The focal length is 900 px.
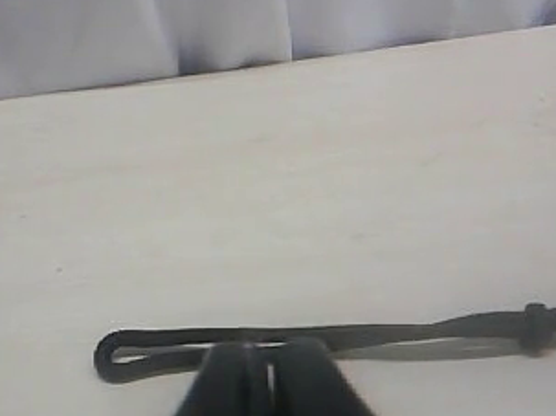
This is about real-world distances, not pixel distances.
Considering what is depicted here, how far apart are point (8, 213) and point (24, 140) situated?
0.305 ft

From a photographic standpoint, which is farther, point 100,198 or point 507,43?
point 507,43

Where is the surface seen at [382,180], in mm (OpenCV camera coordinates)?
(60, -16, 521)

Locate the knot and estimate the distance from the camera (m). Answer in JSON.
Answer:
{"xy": [534, 327], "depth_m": 0.401}

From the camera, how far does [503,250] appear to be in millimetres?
455

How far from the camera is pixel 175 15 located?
65.4cm

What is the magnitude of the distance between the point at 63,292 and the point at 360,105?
0.245 metres

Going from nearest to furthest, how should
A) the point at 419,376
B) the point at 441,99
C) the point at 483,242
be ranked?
the point at 419,376 < the point at 483,242 < the point at 441,99

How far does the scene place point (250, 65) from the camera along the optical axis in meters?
0.672

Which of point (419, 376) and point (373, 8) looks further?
point (373, 8)

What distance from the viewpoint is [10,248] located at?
0.499 metres

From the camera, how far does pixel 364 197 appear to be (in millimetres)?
508

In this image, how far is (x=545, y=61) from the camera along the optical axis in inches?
24.84

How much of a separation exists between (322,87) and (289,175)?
11.8cm

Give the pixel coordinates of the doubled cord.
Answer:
[415, 338]

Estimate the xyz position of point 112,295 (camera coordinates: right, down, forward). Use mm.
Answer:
(-83, 44, 455)

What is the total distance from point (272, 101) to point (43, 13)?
0.178m

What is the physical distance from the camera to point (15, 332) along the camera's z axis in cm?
43.7

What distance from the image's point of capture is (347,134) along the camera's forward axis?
57.1 centimetres
